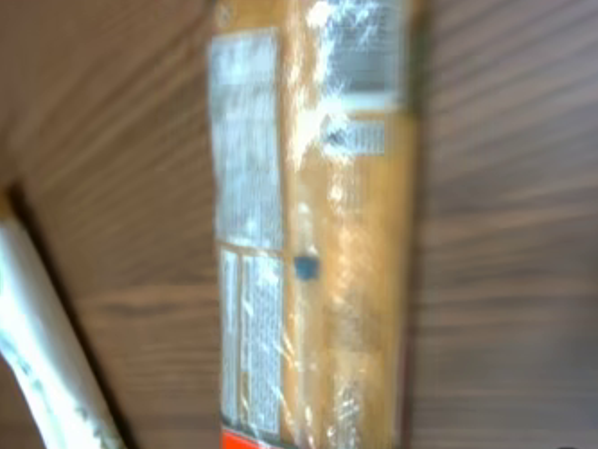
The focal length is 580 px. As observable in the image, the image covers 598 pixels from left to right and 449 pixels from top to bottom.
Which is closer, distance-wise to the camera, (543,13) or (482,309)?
(543,13)

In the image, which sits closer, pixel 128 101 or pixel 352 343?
pixel 352 343

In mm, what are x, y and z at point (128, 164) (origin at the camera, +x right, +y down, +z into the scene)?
(-88, -31, 298)

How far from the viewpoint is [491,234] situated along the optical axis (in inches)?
8.34

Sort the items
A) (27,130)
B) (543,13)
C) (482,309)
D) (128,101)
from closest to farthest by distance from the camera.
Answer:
(543,13)
(482,309)
(128,101)
(27,130)

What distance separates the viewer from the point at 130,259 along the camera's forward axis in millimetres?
307

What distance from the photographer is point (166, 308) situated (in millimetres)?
298

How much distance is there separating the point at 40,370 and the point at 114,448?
0.197 feet

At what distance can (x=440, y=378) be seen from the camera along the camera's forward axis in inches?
8.99

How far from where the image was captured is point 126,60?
11.36 inches

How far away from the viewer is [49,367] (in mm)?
309

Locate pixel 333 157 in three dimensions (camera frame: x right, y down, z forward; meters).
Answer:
(0.012, -0.023, 0.205)

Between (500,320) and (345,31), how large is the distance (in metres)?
0.115

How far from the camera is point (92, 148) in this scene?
12.17 inches

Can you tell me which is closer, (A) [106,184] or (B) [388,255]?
(B) [388,255]

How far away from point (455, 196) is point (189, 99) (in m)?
0.130

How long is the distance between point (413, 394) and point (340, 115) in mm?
115

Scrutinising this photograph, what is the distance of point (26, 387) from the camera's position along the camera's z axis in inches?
12.92

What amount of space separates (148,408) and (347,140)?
0.655 ft

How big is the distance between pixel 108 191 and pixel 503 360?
21.0 centimetres

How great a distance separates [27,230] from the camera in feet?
1.142

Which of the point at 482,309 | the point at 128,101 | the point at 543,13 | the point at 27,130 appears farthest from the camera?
the point at 27,130

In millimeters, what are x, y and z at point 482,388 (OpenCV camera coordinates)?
(69, 62, 221)
